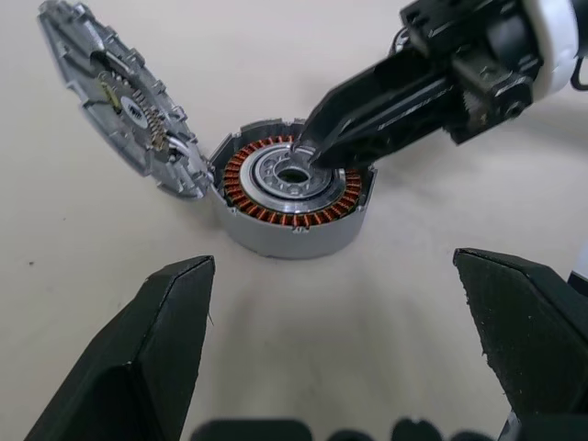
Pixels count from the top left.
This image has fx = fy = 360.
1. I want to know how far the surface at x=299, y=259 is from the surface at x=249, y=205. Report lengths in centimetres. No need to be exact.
Somewhere around 4 centimetres.
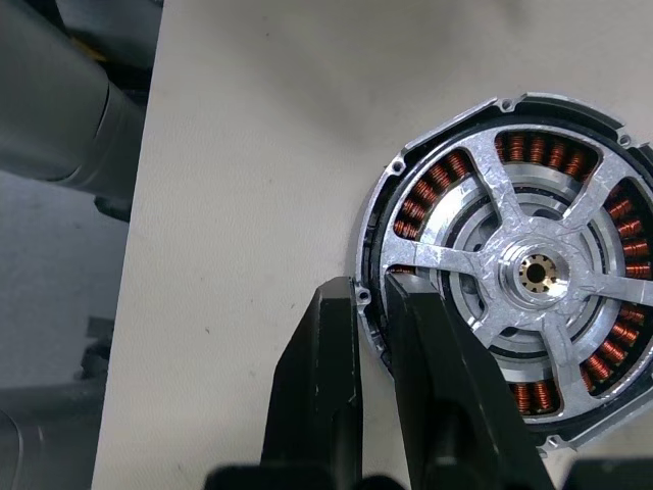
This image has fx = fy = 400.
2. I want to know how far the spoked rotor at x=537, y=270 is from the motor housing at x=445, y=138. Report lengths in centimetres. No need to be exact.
Somewhere around 5 centimetres.
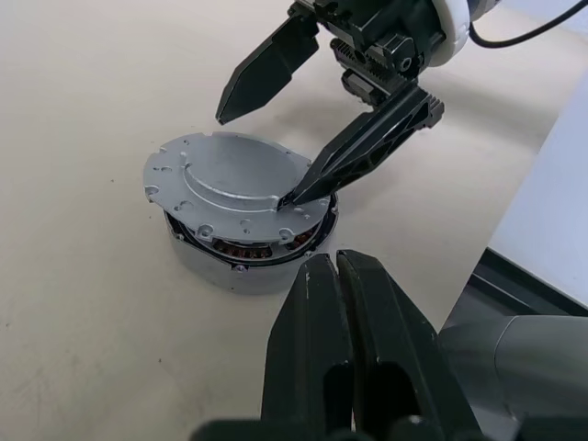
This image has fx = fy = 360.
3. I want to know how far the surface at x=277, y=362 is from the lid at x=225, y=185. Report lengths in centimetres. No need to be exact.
Somewhere around 11 centimetres.
